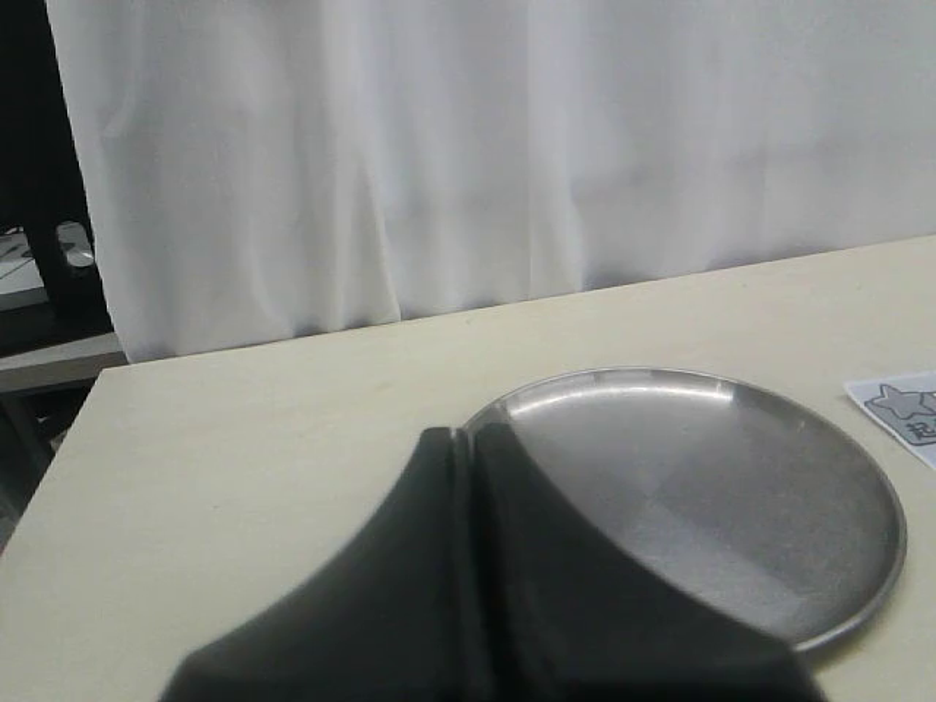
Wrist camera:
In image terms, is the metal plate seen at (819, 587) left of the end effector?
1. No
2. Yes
1. No
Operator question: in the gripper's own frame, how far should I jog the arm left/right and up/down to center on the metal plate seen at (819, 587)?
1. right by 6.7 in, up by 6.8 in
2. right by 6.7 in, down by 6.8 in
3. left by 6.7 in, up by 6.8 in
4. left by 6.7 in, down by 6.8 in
2. right by 6.7 in, down by 6.8 in
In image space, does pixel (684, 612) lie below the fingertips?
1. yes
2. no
1. yes
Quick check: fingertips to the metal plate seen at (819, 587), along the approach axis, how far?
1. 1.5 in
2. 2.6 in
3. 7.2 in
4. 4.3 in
3. 7.2 in
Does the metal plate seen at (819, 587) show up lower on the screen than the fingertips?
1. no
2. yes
2. yes
